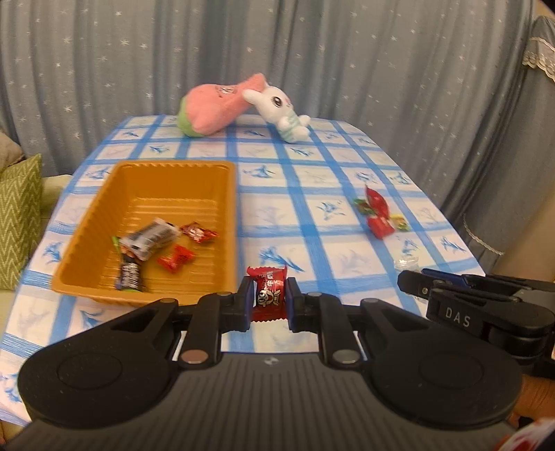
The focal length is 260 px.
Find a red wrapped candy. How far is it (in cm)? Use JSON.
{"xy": [270, 295], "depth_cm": 14.2}
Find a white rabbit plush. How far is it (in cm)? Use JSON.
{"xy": [281, 108], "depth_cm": 58.1}
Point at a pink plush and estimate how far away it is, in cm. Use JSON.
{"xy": [212, 108], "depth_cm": 56.0}
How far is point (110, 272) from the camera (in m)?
0.298
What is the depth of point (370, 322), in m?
0.081
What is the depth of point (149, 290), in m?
0.291
